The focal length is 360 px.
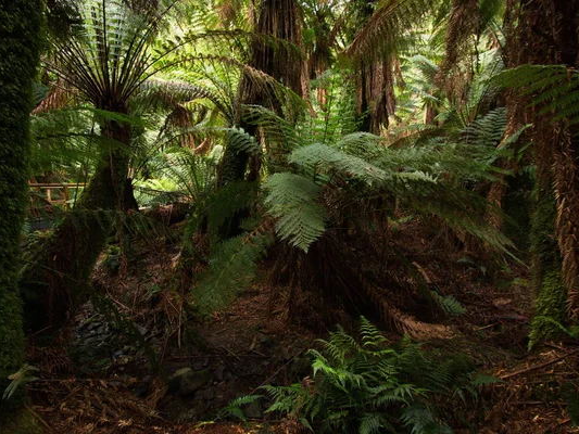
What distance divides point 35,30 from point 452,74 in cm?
338

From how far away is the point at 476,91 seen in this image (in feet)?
15.4

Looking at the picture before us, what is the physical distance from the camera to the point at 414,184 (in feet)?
6.41

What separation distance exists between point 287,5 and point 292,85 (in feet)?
2.65

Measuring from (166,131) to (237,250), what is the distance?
14.6 ft

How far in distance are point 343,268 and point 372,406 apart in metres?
0.99

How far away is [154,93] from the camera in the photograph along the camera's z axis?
16.5 feet

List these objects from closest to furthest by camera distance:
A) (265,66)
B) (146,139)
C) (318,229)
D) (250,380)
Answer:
(318,229) → (250,380) → (265,66) → (146,139)

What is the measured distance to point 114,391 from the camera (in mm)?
1796

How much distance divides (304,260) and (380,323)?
0.65m

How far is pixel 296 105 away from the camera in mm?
3313

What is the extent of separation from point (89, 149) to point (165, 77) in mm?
4231

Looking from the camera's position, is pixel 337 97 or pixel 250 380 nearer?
pixel 250 380

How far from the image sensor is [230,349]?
2.26 metres

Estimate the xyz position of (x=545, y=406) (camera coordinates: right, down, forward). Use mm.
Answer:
(1045, 773, 1463)

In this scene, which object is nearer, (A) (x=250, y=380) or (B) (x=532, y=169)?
(A) (x=250, y=380)

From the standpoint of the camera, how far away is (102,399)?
1.69 metres

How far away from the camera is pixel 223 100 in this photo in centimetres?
527

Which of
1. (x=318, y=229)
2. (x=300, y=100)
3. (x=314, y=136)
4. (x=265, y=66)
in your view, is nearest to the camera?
(x=318, y=229)

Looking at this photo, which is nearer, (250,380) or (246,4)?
(250,380)

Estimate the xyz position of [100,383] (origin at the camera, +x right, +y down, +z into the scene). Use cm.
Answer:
(-96, 84, 180)

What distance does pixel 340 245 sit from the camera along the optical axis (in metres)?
2.37

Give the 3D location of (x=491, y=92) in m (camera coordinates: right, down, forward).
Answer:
(2.34, -1.44, 4.16)
